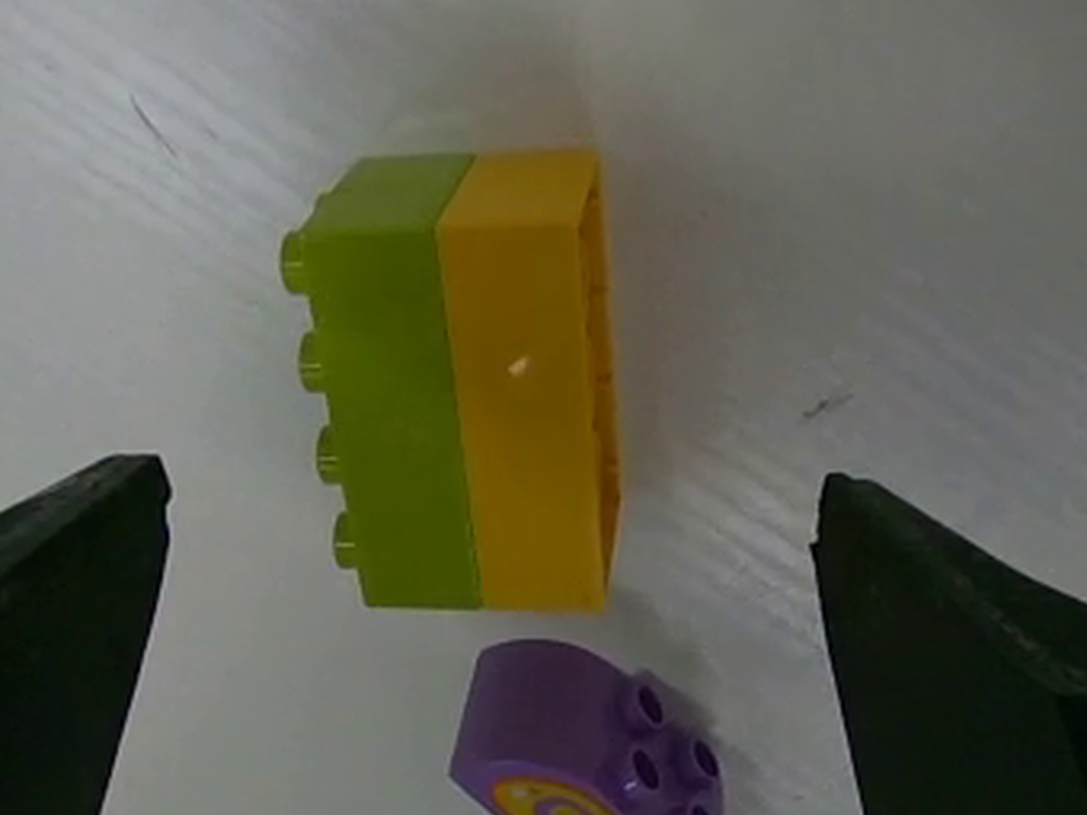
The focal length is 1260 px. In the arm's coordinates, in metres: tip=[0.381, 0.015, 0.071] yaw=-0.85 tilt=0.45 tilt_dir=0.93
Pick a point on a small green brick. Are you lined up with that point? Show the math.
Small green brick: at (359, 260)
Spot straight below the gripper: (513, 384)
Gap right in the picture: about -0.021 m
Gap up in the picture: about 0.017 m
Picture right, in the arm's axes = (cos(yaw), sin(yaw)) = (cos(-0.85), sin(-0.85)) = (0.660, -0.751)
Picture up, in the arm's axes = (-sin(yaw), cos(yaw)) = (0.751, 0.660)
Move = gap right * picture right + gap up * picture up = -0.021 * (0.660, -0.751) + 0.017 * (0.751, 0.660) = (-0.001, 0.027) m
Goal = tip + move = (0.381, 0.015) + (-0.001, 0.027) = (0.380, 0.042) m
Length of the move = sqrt((-0.001)^2 + 0.027^2) = 0.027 m
Lined up (within 0.02 m)? 0.027 >= 0.02, so no
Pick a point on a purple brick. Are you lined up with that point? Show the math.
Purple brick: at (580, 755)
Spot straight below the gripper: (513, 384)
Gap right in the picture: about 0.010 m
Gap up in the picture: about -0.073 m
Picture right, in the arm's axes = (cos(yaw), sin(yaw)) = (cos(-0.85), sin(-0.85)) = (0.660, -0.751)
Picture up, in the arm's axes = (-sin(yaw), cos(yaw)) = (0.751, 0.660)
Move = gap right * picture right + gap up * picture up = 0.010 * (0.660, -0.751) + (-0.073) * (0.751, 0.660) = (-0.048, -0.056) m
Goal = tip + move = (0.381, 0.015) + (-0.048, -0.056) = (0.333, -0.041) m
Length of the move = sqrt((-0.048)^2 + (-0.056)^2) = 0.074 m
Lined up (within 0.02 m)? 0.074 >= 0.02, so no
